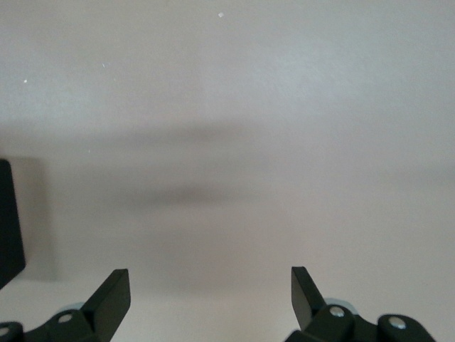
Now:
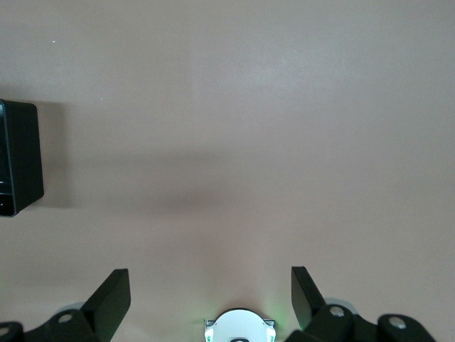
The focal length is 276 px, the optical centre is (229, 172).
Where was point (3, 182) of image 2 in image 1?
out of view
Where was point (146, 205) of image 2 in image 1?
[151, 280]
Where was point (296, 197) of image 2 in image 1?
[346, 272]
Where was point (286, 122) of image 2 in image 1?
[332, 178]
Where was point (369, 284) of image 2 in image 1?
out of view
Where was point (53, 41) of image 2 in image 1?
[25, 82]
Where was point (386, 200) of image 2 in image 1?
out of view
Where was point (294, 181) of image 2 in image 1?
[343, 253]
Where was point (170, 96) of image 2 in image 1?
[177, 147]
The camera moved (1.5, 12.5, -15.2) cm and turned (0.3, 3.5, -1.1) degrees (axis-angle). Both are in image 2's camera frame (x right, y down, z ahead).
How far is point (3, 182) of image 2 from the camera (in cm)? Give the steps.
In image 1: out of view, so can't triangulate
Estimated depth ≈ 57.7 cm
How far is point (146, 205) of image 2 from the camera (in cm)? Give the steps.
In image 1: (151, 280)
Lens distortion: small
Without the rotation = (151, 280) rotated by (-0.3, -3.5, 1.1) degrees = (130, 282)
Shift in y = 282 - 205 = 77 px
Pixels from centre = 282 - 172 = 110 px
Depth = (focal length × move down - pixels from centre × move ahead) / shift = (276 × 12.5 - 110 × (-15.2)) / 77 = (3450 - (-1672)) / 77 = 5122 / 77 = 66.5 cm
